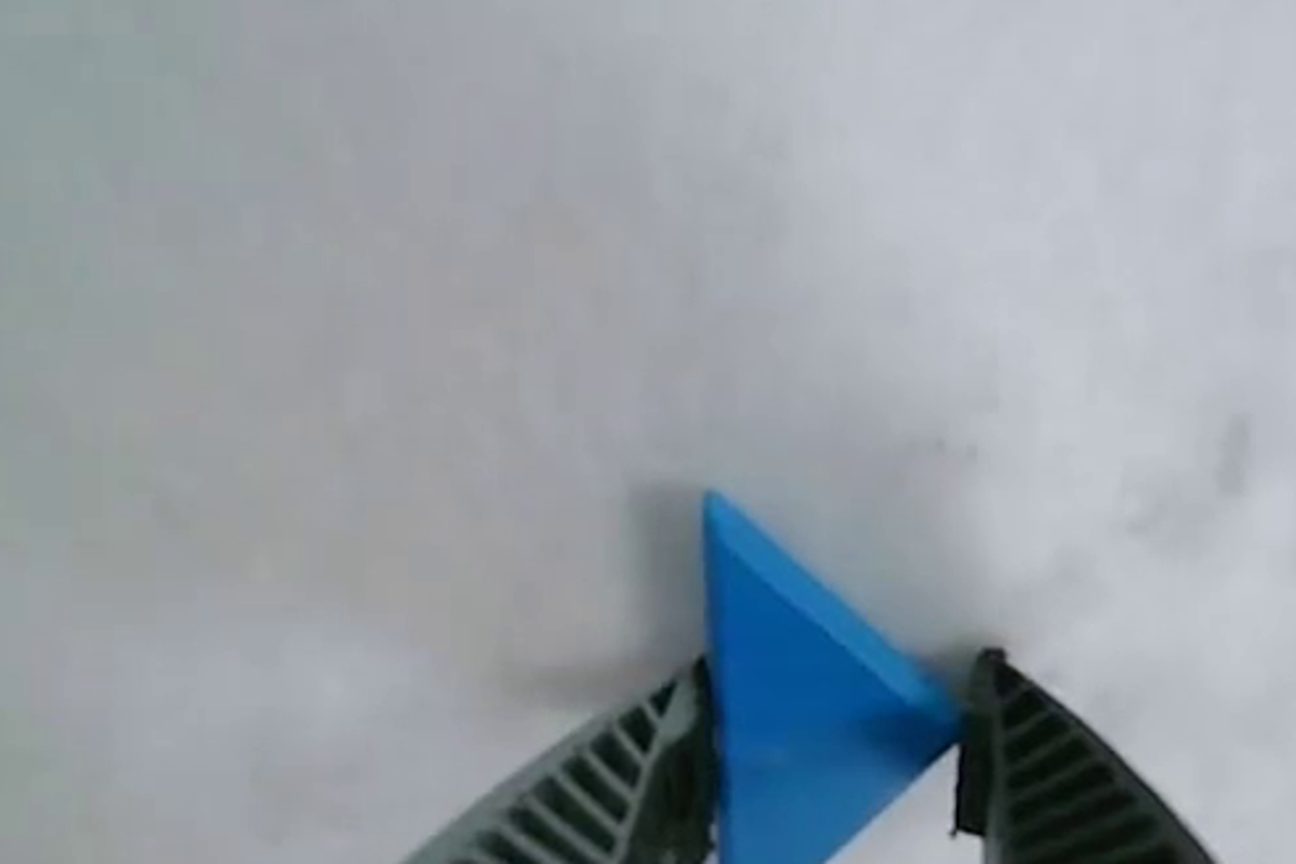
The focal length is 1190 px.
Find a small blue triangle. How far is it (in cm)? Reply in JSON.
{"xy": [831, 720], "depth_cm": 11.2}
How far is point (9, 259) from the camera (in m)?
0.106
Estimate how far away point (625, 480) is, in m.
0.112
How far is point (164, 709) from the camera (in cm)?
12.0
